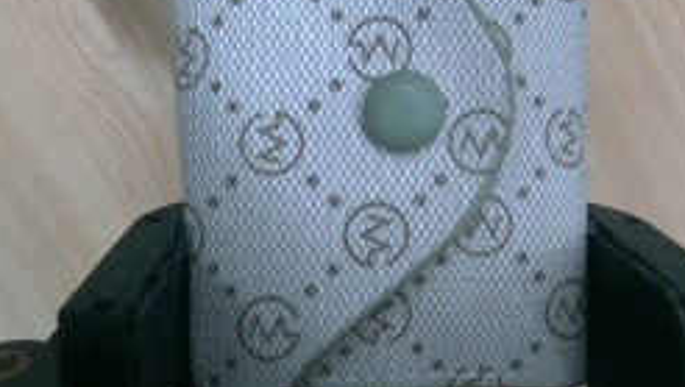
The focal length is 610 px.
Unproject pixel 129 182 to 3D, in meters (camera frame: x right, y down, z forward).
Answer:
(-0.079, -0.004, 0.224)

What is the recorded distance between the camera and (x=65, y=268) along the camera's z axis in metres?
0.218

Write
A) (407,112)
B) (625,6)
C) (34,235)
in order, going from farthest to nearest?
(625,6) > (34,235) > (407,112)

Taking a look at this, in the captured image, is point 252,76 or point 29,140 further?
point 29,140

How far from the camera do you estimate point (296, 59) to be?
7.1cm

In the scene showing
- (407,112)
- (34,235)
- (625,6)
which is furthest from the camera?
(625,6)

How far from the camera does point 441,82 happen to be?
0.236ft

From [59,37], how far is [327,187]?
19.0cm

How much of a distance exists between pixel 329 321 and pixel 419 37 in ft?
0.116

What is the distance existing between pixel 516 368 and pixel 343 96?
1.60 inches

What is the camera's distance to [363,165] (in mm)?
72

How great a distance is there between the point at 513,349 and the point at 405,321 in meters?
0.014

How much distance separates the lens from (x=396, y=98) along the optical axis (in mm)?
70

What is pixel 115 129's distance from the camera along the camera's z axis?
223 mm

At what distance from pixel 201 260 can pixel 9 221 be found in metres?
0.174

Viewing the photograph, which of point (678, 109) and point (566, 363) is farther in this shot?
point (678, 109)

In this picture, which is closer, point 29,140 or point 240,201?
point 240,201

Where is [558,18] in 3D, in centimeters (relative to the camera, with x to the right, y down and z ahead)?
(2.6, -2.2, 7.5)

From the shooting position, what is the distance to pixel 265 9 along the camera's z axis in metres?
0.070

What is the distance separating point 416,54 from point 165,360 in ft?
0.154

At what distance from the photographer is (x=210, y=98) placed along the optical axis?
0.236 feet

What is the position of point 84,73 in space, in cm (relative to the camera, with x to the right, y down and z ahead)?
(-9.5, -4.4, 22.2)

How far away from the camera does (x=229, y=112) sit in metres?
0.071
